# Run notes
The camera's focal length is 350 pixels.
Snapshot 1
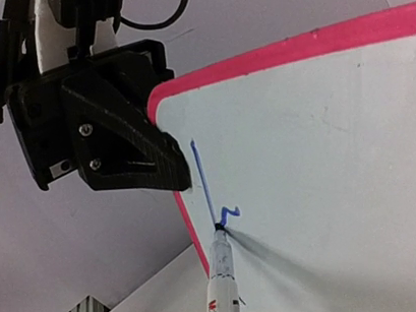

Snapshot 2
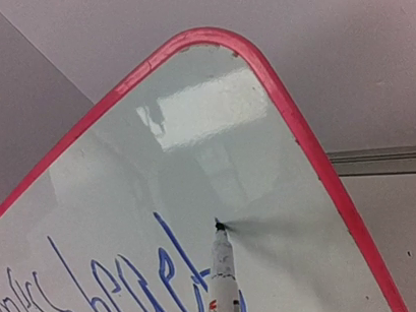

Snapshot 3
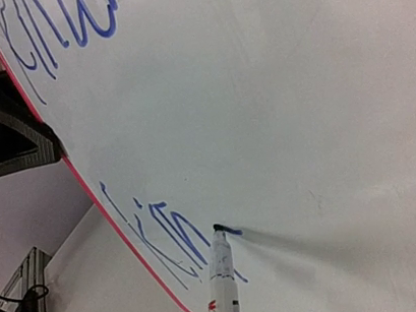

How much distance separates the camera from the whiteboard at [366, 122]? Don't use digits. Eight centimetres
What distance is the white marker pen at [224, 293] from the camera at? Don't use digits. Ten centimetres
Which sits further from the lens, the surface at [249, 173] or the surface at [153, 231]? The surface at [153, 231]
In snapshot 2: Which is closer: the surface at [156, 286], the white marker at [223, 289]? The white marker at [223, 289]
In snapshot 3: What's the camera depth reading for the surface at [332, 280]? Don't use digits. Twelve centimetres
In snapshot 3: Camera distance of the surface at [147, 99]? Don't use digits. Thirteen centimetres
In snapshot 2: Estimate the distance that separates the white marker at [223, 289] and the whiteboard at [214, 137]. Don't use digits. Six centimetres
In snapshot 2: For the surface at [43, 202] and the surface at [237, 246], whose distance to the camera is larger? The surface at [43, 202]
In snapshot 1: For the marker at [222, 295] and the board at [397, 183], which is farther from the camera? The marker
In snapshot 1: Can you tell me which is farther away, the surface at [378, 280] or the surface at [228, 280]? The surface at [228, 280]
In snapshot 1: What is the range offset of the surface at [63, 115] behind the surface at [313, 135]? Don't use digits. Nine centimetres
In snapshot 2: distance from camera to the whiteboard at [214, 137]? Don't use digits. Thirteen centimetres
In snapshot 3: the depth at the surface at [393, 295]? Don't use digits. Ten centimetres
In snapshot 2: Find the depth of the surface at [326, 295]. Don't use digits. Thirteen centimetres
